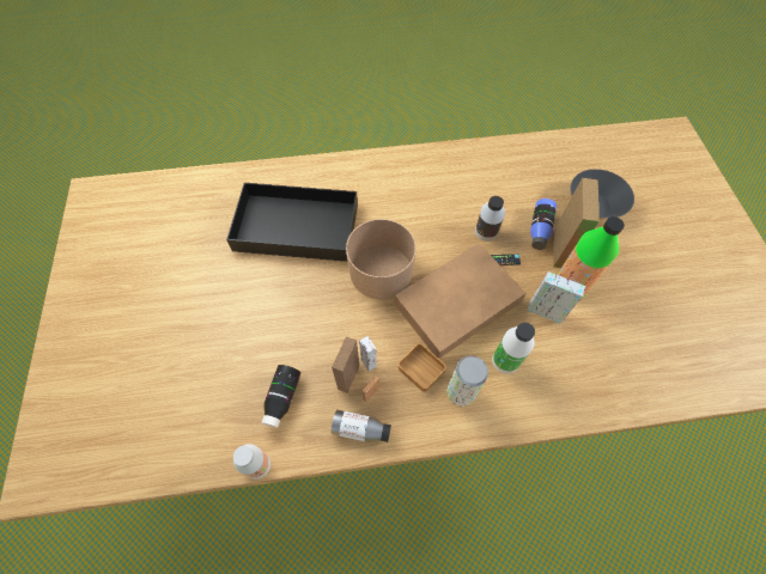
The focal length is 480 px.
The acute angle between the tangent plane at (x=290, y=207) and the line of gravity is 90 deg.
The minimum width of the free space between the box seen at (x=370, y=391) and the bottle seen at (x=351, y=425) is 0.029 metres.
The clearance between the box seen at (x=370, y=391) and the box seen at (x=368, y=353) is 0.030 metres.
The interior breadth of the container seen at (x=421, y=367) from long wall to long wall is 0.060 metres.
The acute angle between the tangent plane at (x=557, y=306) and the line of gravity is 0 deg.
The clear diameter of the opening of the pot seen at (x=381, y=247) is 0.133 metres.
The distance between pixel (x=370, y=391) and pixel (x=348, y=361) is 0.089 metres.
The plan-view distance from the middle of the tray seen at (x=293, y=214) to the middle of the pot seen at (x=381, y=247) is 0.222 metres.
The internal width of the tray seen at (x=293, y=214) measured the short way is 0.152 metres.
